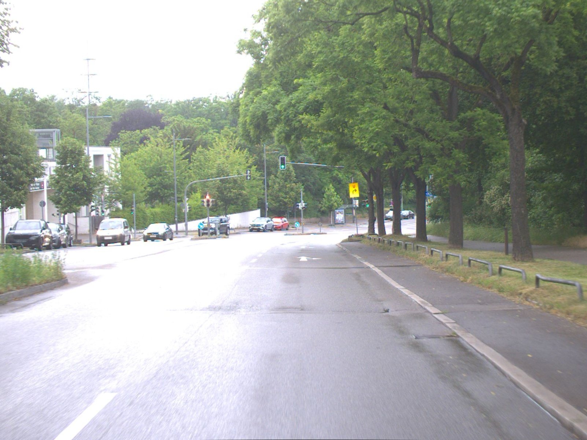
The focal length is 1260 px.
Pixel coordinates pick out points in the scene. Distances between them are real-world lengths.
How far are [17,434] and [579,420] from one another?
382cm

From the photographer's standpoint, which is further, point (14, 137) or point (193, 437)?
point (14, 137)

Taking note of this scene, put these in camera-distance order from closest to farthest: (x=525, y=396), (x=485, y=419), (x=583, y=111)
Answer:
(x=485, y=419) < (x=525, y=396) < (x=583, y=111)

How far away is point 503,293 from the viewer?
69.2ft

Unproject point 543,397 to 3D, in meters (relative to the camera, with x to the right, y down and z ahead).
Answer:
(1.95, 1.38, 9.83)

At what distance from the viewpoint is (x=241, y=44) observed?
3848cm

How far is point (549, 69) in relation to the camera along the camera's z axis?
108 feet

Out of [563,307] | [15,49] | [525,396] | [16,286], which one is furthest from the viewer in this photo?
[16,286]

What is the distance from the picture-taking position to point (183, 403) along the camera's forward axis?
9.82 m

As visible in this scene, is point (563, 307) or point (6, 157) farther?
point (6, 157)

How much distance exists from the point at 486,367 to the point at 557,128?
28.6 meters

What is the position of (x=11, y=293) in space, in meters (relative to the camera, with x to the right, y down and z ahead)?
(-4.60, 1.19, 20.49)

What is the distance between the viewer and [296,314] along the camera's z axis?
60.6ft

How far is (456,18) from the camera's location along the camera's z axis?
2684 centimetres

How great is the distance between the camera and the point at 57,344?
14.1 meters

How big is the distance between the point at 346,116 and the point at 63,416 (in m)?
28.0

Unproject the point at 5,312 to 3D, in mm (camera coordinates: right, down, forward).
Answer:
(-4321, 1382, 18921)

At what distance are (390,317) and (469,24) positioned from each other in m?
8.18

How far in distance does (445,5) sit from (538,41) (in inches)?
82.9

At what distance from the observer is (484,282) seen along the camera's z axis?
77.4ft

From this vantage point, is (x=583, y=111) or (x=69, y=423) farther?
(x=583, y=111)

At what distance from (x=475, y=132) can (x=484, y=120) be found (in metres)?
0.44

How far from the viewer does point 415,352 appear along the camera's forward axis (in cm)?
1345
